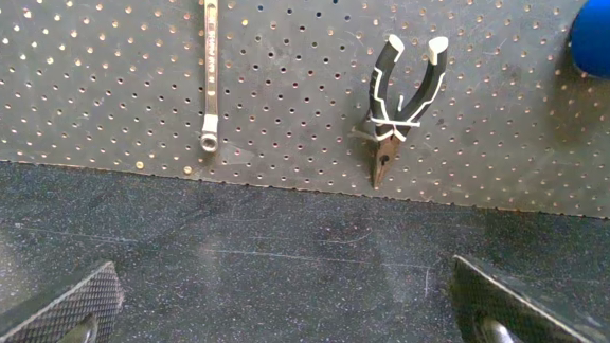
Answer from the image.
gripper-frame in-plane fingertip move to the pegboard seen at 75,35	left by 20.0 centimeters; up by 3.1 centimeters
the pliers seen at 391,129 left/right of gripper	right
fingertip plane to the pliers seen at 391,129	22.7 centimeters
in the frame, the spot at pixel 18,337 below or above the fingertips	below
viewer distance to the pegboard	31.2 centimeters
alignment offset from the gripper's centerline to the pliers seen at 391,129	right by 9.0 centimeters; down by 4.7 centimeters
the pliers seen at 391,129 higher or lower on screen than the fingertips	higher
